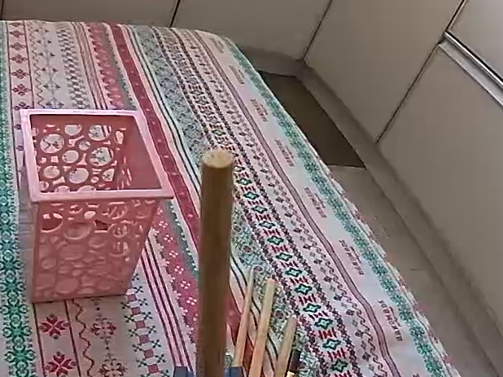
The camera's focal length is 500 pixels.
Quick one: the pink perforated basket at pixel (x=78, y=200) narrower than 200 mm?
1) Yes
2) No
1)
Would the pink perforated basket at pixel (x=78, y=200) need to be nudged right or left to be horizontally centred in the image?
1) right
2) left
1)
